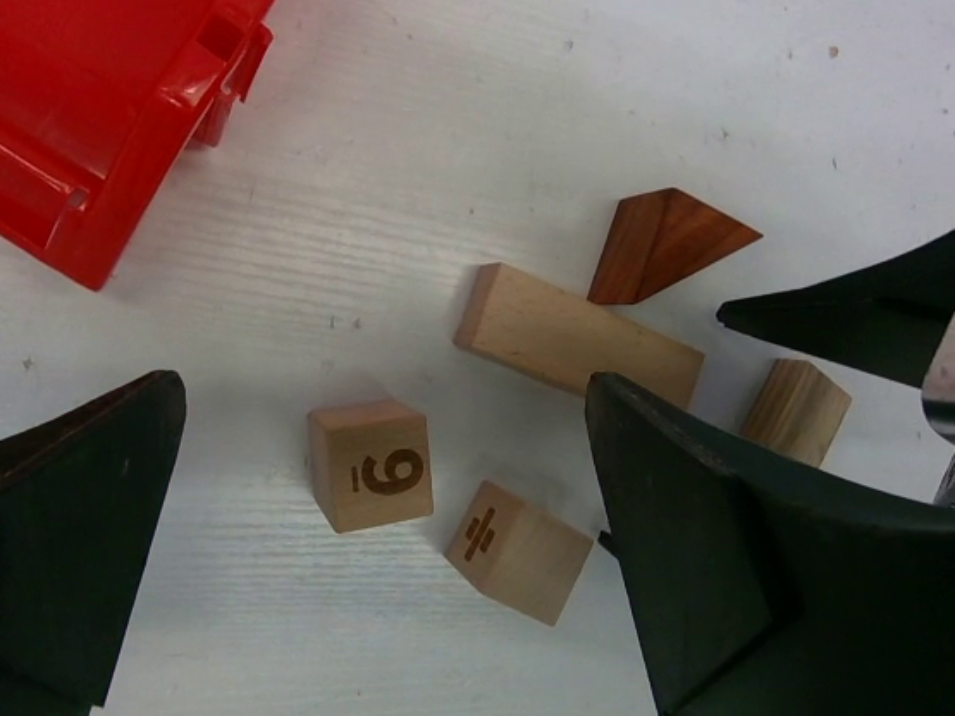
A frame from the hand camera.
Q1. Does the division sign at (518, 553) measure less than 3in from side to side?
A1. Yes

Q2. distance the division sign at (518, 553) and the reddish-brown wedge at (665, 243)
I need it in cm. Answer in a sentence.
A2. The Euclidean distance from the division sign at (518, 553) to the reddish-brown wedge at (665, 243) measures 11.0cm.

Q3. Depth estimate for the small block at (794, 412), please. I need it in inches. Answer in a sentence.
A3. From where the picture was taken, the small block at (794, 412) is about 10.2in away.

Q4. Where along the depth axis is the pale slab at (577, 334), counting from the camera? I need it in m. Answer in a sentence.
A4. The distance between the lens and the pale slab at (577, 334) is 0.226m.

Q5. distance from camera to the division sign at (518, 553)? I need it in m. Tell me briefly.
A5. The division sign at (518, 553) is at a depth of 0.204m.

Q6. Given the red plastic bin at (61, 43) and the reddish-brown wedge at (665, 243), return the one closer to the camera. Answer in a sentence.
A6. In the comparison between the red plastic bin at (61, 43) and the reddish-brown wedge at (665, 243), the closer to the camera is the red plastic bin.

